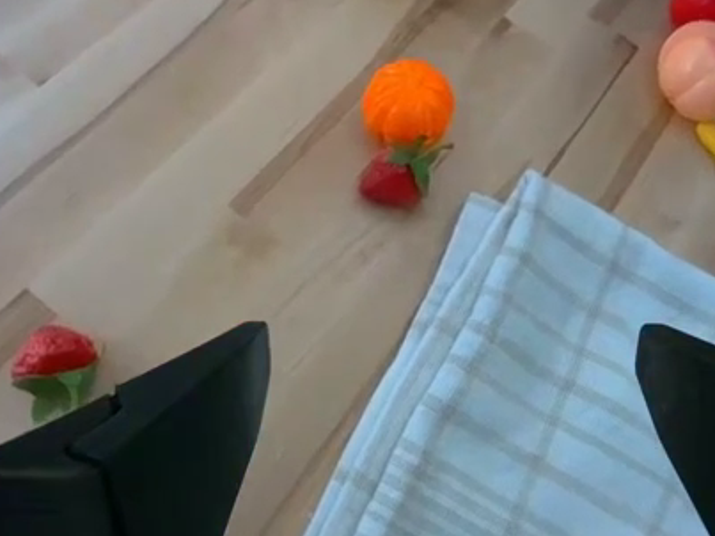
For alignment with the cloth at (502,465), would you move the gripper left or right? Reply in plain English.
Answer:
The side of the gripper that the cloth at (502,465) is on is the right.
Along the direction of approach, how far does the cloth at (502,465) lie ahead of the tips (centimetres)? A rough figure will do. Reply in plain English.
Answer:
The approach depth from the fingertips to the cloth at (502,465) is about 11 centimetres.
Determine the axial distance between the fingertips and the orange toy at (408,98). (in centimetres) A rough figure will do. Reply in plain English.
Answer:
Ignoring sideways offset, the orange toy at (408,98) is ahead of the fingertips along the approach axis by 23 centimetres.
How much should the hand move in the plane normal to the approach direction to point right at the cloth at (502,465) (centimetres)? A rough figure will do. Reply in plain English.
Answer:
The in-plane displacement from the gripper axis to the cloth at (502,465) amounts to 3 centimetres to the right and 12 centimetres down.
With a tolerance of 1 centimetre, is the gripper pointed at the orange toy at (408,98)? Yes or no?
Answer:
no
